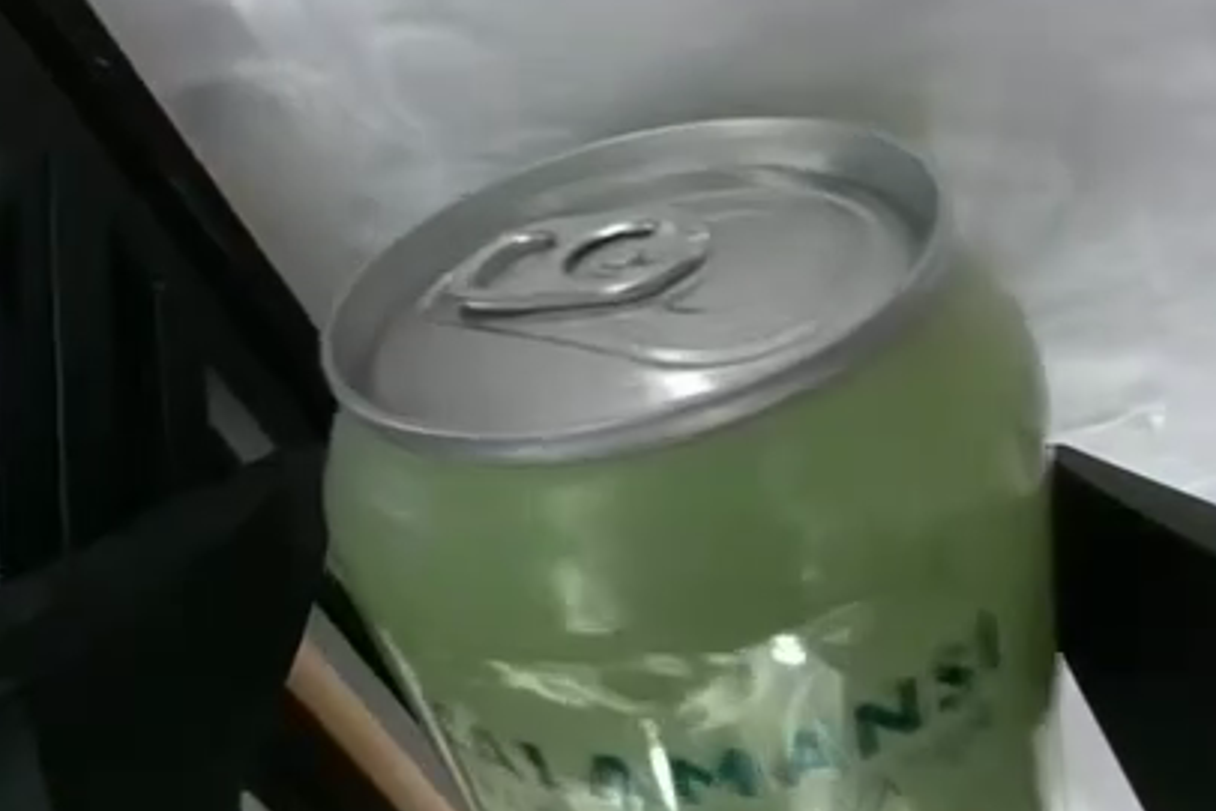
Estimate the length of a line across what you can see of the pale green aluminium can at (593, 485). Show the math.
Real size ≈ 6.7 cm
Edge pixels: (324, 491), (1049, 477)
Size in pixels = sqrt((1049 - 324)^2 + (491 - 477)^2) = 725 px
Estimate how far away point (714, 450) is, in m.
0.075
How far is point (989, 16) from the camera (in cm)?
10.3
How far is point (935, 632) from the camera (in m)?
0.080
